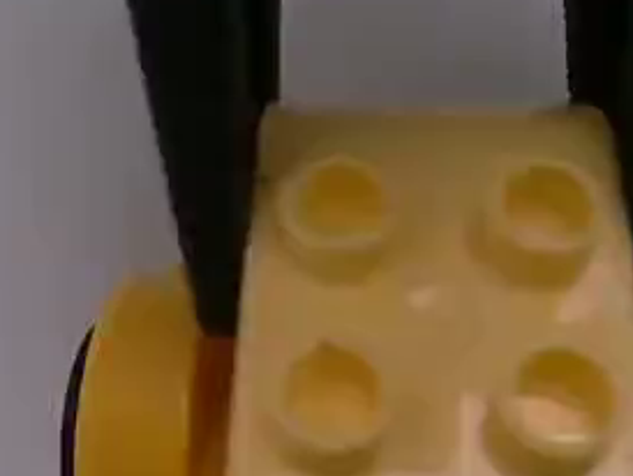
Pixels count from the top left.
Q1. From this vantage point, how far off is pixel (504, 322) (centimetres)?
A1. ~7.2 centimetres

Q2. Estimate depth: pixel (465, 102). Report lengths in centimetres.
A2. ~17.2 centimetres

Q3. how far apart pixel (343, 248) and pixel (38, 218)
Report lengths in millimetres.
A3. ~90 millimetres

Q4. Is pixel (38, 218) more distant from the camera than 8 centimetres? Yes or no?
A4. yes

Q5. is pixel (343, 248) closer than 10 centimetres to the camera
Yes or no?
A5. yes

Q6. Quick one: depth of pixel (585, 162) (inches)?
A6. ~3.1 inches

